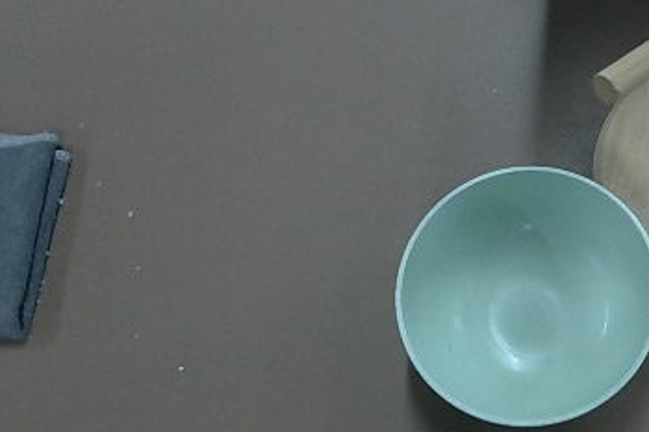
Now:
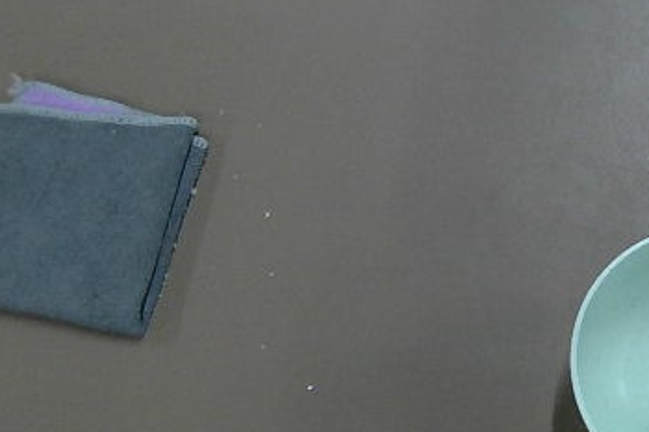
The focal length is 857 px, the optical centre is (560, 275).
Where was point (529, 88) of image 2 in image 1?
[363, 66]
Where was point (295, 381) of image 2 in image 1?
[167, 363]
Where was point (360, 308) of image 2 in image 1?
[222, 290]
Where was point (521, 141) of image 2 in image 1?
[360, 117]
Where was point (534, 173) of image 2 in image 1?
[374, 144]
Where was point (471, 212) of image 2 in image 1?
[318, 188]
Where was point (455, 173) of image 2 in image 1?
[300, 154]
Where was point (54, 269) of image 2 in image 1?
out of view
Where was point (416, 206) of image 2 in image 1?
[266, 189]
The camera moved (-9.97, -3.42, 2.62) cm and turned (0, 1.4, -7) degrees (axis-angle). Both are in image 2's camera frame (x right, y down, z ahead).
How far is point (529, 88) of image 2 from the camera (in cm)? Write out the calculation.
In image 1: (363, 66)
Lens distortion: small
With the camera's turn undone = (363, 66) rotated by (0, -1.4, 7) degrees = (368, 41)
Disparity in x = 368 − 529 = -161 px
Pixels from centre = 368 − 560 = -192 px
Depth = (focal length × move right − pixels from centre × move ahead) ÷ disparity = (857 × (-9.97) − (-192) × 2.62) ÷ (-161) = (-8544.29 − (-503.04)) ÷ (-161) = -8041.25 ÷ (-161) = 49.9 cm
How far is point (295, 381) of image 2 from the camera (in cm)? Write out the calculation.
In image 1: (167, 363)
Lens distortion: small
With the camera's turn undone = (167, 363) rotated by (0, -1.4, 7) degrees = (133, 314)
Disparity in x = 133 − 295 = -162 px
Pixels from centre = 133 − 560 = -427 px
Depth = (focal length × move right − pixels from centre × move ahead) ÷ disparity = (857 × (-9.97) − (-427) × 2.62) ÷ (-162) = (-8544.29 − (-1118.74)) ÷ (-162) = -7425.55 ÷ (-162) = 45.8 cm
